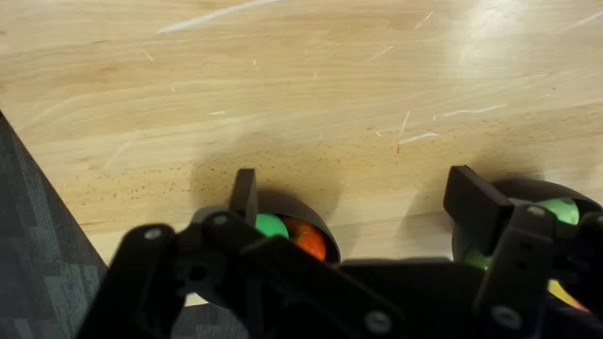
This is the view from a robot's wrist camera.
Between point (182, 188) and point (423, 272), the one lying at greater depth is point (182, 188).
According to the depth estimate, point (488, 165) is thirty-eight centimetres from the camera.
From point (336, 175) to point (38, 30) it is thirty centimetres.
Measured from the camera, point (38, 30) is twenty-nine centimetres away.
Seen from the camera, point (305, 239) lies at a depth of thirty-eight centimetres.
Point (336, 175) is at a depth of thirty-eight centimetres.
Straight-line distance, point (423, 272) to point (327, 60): twenty-six centimetres.
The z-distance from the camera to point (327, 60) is thirty-one centimetres.
